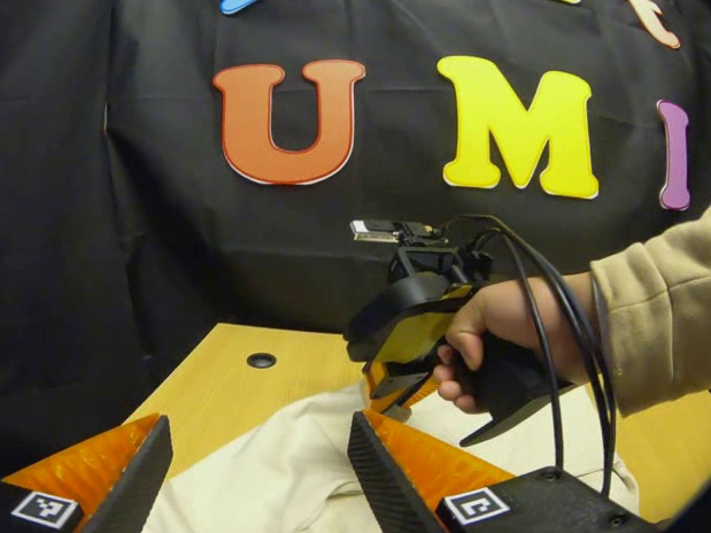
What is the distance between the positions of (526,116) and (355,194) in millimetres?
383

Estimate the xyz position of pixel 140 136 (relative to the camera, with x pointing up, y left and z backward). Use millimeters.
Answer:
(314, 428, -619)

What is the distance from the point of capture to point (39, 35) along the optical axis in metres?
0.379

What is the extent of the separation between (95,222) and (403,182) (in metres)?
0.636

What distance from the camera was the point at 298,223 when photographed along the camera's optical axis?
67.4 cm

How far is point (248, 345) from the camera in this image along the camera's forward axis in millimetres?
635

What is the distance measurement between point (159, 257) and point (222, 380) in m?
0.398

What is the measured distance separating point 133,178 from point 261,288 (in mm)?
396

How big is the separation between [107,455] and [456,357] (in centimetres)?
22.3

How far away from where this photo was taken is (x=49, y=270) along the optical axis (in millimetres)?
546

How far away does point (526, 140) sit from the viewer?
604 millimetres

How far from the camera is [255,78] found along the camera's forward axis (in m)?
0.620

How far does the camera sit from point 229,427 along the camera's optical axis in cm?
40.1

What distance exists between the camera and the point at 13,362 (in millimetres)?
479

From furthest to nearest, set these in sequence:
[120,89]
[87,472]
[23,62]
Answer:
[120,89]
[23,62]
[87,472]

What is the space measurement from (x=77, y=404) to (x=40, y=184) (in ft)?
1.911

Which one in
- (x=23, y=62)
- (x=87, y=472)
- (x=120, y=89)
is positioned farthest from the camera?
(x=120, y=89)

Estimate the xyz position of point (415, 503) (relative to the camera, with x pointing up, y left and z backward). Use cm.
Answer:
(-7.4, -2.2, -8.2)

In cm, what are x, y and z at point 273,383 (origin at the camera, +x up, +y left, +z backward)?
(-20.2, 11.7, -52.1)

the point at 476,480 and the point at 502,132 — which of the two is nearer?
the point at 476,480

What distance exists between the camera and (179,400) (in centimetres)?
44.4

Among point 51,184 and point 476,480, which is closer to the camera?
point 476,480
